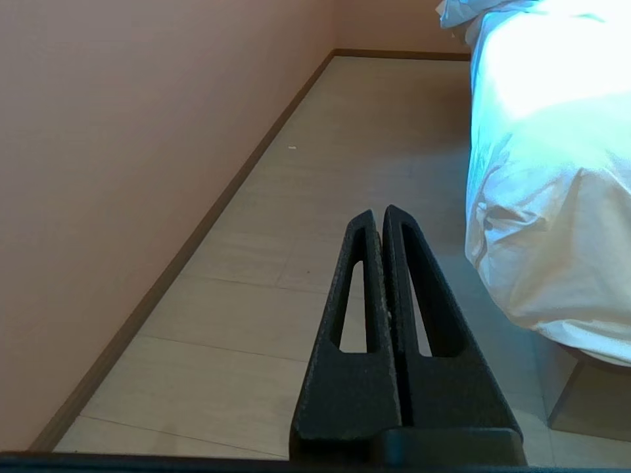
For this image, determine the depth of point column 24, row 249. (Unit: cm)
Close to 70.7 cm.
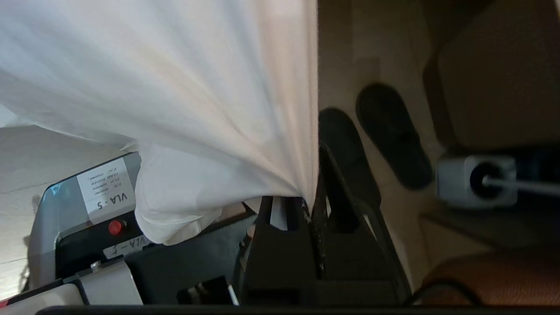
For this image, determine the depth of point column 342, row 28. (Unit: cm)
Close to 75.4 cm.
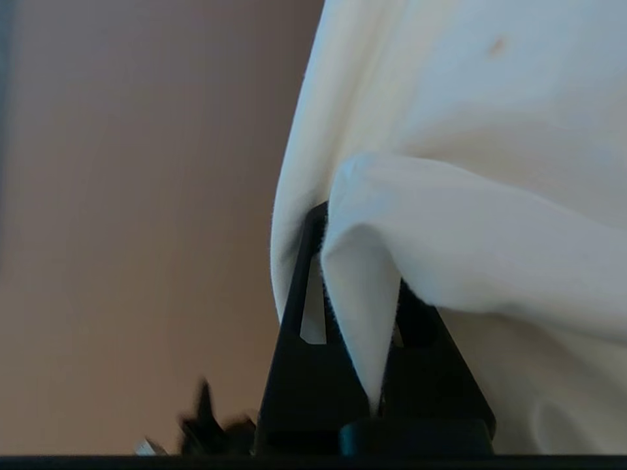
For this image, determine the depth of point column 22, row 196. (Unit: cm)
Close to 102.5 cm.
